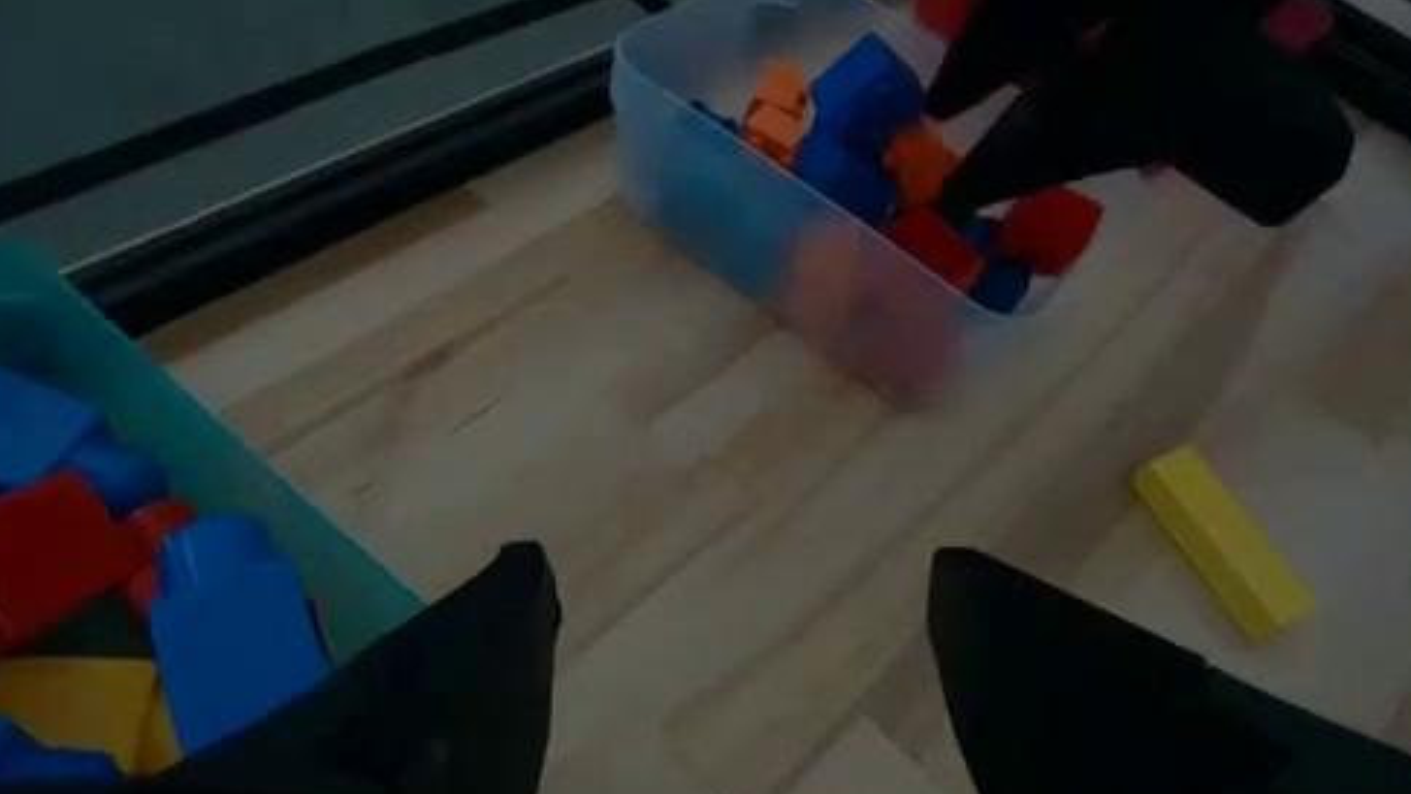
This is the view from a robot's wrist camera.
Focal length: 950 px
Assuming x increases rightward, does the small blue block near (234,626) have a smaller x-coordinate than the image's centre pixel?

yes

If the yellow block near (1261,594) and the small blue block near (234,626) were packed in a box in reverse order from how the photo shows them, which side would the yellow block near (1261,594) be on, right or left?

left

